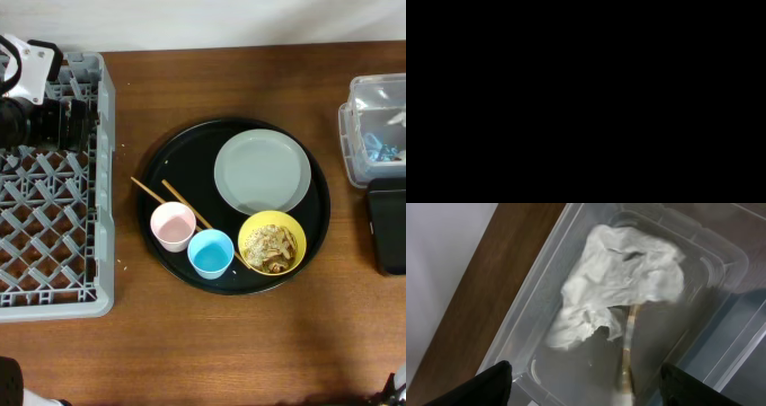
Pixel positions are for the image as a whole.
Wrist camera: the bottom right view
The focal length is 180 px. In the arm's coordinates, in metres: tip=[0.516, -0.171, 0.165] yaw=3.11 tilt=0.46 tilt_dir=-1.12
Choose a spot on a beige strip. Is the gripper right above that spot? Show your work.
Beige strip: at (628, 350)
Spot straight below the gripper: (610, 329)
Error right in the picture ≈ 0.024 m
Error up in the picture ≈ -0.028 m
Picture right, in the arm's axes = (cos(yaw), sin(yaw)) = (cos(3.11), sin(3.11)) = (-1.000, 0.032)
Picture up, in the arm's axes = (-sin(yaw), cos(yaw)) = (-0.032, -1.000)
Move = error right × picture right + error up × picture up = 0.024 × (-1.000, 0.032) + (-0.028) × (-0.032, -1.000) = (-0.023, 0.029) m
Goal = tip + move = (0.516, -0.171) + (-0.023, 0.029) = (0.493, -0.142) m
Distance to move = √((-0.023)² + 0.029²) = 0.037 m
Lined up (within 0.02 m)? 0.037 ≥ 0.02, so no
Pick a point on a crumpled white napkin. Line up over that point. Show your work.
Crumpled white napkin: at (620, 277)
Spot straight below the gripper: (610, 329)
Error right in the picture ≈ 0.013 m
Error up in the picture ≈ 0.065 m
Picture right, in the arm's axes = (cos(yaw), sin(yaw)) = (cos(3.11), sin(3.11)) = (-1.000, 0.032)
Picture up, in the arm's axes = (-sin(yaw), cos(yaw)) = (-0.032, -1.000)
Move = error right × picture right + error up × picture up = 0.013 × (-1.000, 0.032) + 0.065 × (-0.032, -1.000) = (-0.015, -0.065) m
Goal = tip + move = (0.516, -0.171) + (-0.015, -0.065) = (0.501, -0.236) m
Distance to move = √((-0.015)² + (-0.065)²) = 0.067 m
Lined up before the move (within 0.02 m)? 0.067 ≥ 0.02, so no
